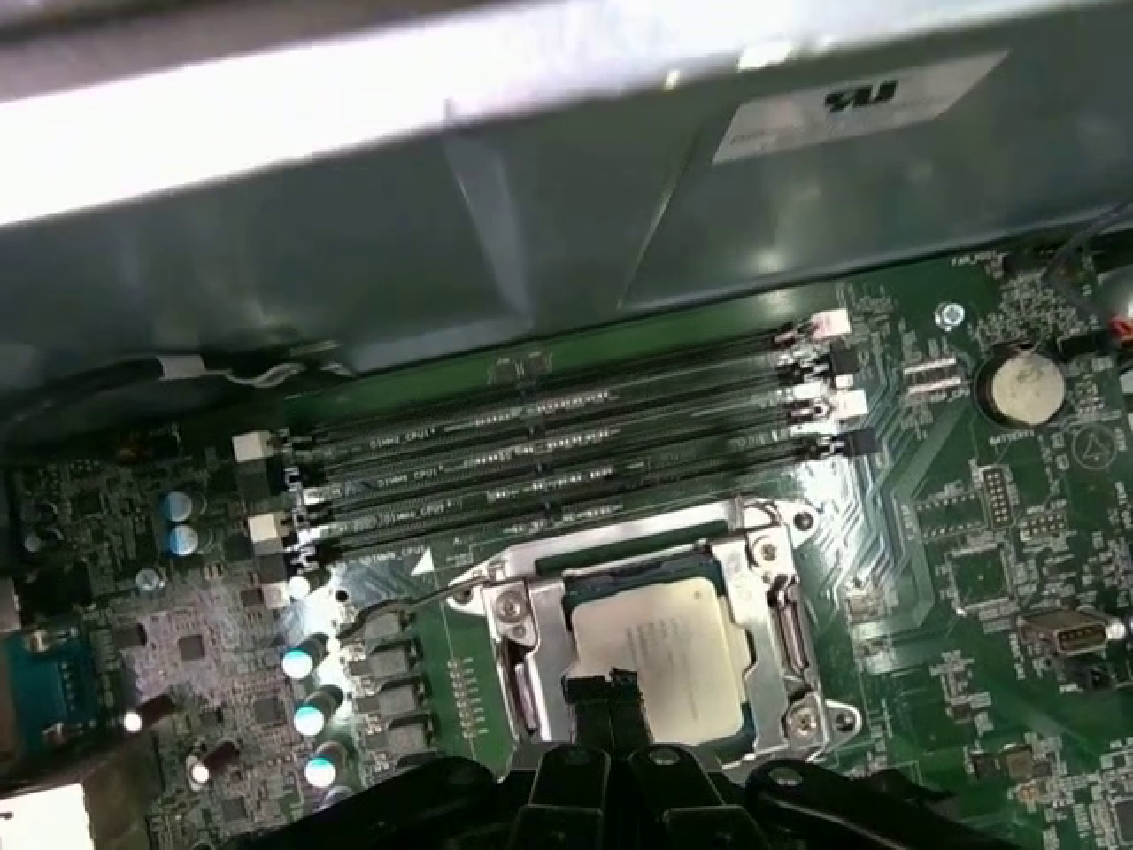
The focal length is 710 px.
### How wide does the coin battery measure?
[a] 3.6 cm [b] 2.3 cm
b

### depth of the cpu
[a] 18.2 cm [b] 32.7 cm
a

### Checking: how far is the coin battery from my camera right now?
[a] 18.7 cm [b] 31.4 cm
a

